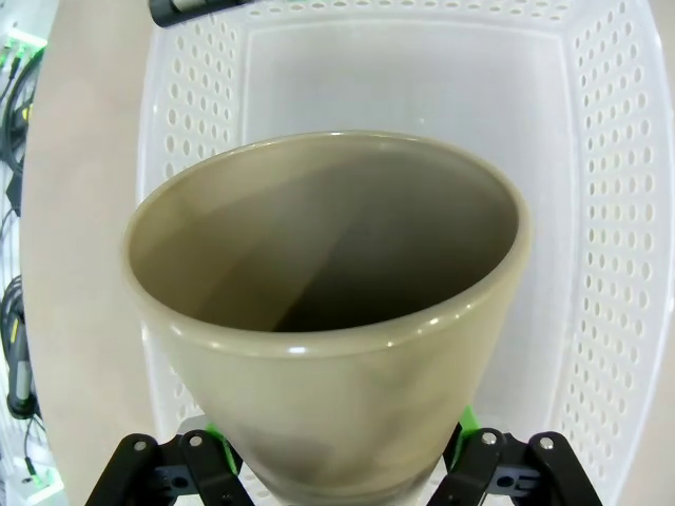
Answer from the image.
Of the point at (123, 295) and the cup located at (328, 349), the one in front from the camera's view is the cup located at (328, 349).
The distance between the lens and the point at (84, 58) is 22.8 cm.
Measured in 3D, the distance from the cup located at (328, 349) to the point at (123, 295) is 22.8 cm.
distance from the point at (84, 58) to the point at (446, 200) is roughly 30.7 cm
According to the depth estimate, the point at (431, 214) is 11.5 cm from the camera.
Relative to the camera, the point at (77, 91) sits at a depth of 23.0 cm.
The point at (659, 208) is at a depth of 11.0 cm.
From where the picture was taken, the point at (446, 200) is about 11.0 cm away.
